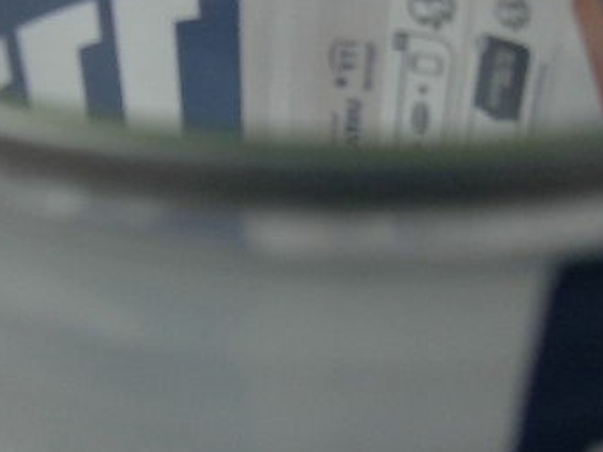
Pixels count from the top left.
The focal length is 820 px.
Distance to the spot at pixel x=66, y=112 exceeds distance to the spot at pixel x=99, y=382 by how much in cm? 9.0
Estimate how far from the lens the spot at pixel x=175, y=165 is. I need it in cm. 9.3
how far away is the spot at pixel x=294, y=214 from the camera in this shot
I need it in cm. 9.5
